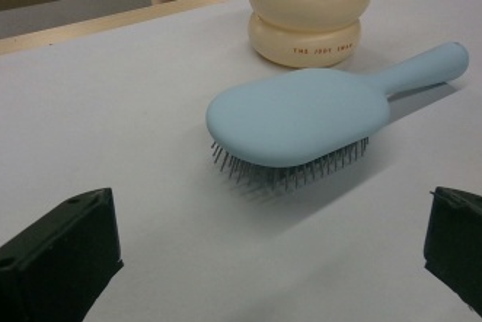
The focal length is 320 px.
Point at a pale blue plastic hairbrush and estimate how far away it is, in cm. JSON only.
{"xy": [294, 121], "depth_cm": 17.9}
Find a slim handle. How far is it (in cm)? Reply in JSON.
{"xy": [437, 66], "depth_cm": 24.9}
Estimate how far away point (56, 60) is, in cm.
28.9
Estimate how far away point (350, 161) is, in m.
0.209
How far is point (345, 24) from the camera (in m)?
0.253
